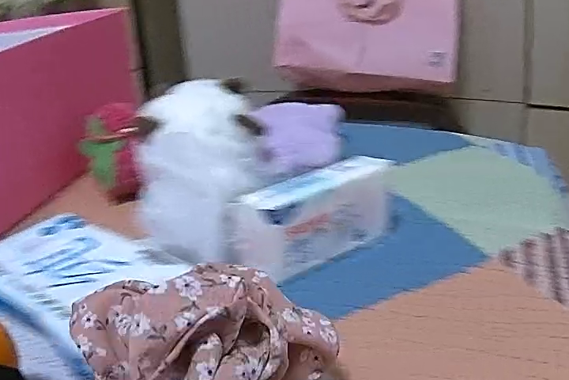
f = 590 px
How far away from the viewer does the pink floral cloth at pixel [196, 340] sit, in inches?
The camera is 5 in from the pink floral cloth at pixel [196, 340].

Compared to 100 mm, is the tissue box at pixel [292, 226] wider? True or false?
false

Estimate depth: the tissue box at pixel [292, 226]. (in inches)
Looks like 10 in.

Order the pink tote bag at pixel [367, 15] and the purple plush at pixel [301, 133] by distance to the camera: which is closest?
I'd say the purple plush.

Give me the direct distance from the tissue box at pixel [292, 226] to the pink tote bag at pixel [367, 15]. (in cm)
I'd say 81 cm.

